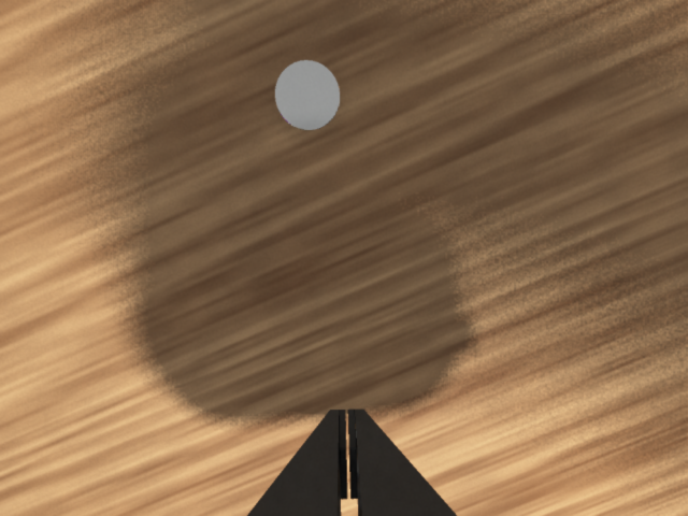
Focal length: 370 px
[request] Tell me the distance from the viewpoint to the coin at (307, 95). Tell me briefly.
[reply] I'd say 11.1 centimeters.
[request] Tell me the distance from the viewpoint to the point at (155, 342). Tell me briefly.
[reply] I'd say 12.9 centimeters.
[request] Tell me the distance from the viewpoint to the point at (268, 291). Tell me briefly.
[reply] I'd say 12.7 centimeters.
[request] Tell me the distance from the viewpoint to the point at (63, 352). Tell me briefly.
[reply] I'd say 12.7 centimeters.
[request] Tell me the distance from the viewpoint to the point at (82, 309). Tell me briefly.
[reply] I'd say 12.4 centimeters.
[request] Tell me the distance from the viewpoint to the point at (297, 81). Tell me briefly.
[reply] I'd say 11.0 centimeters.
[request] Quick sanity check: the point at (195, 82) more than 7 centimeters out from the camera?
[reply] yes
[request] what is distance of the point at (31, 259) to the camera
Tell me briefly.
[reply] Depth: 12.0 centimeters.
